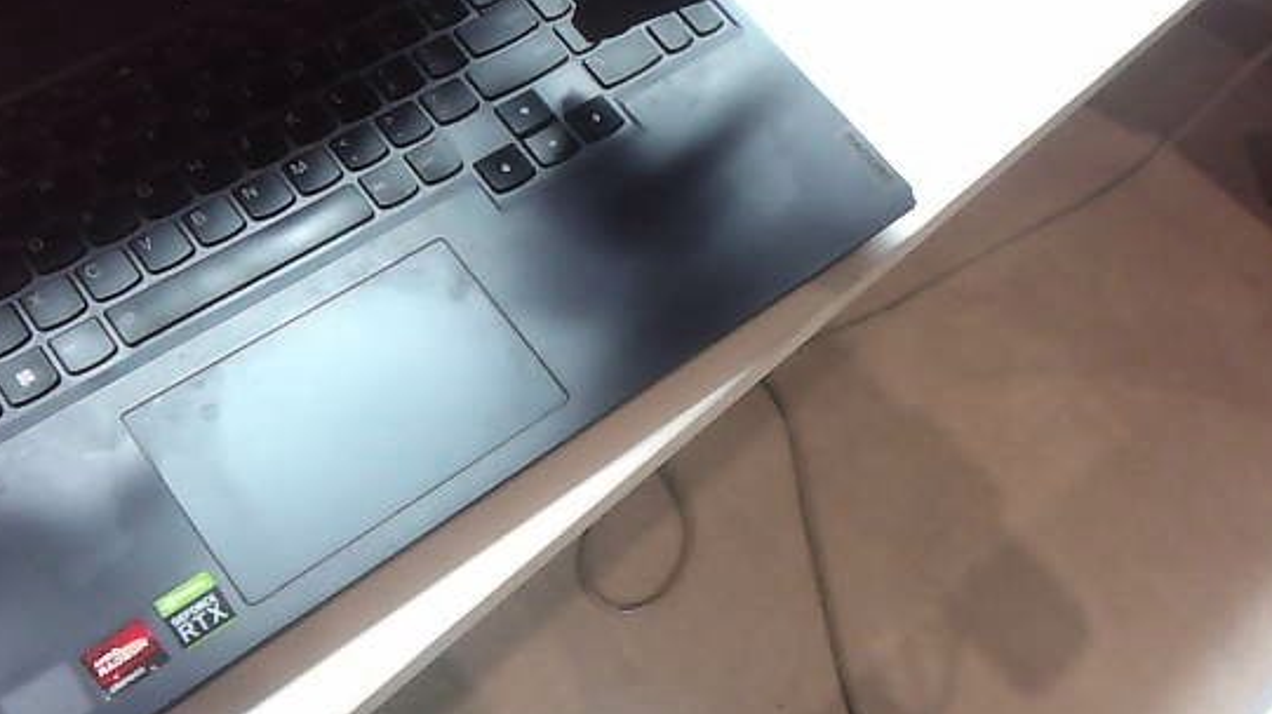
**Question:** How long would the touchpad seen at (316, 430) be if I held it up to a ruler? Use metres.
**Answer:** 0.118 m, roughly.

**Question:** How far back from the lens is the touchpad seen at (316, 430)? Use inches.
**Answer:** The touchpad seen at (316, 430) sits about 13.5 in away.

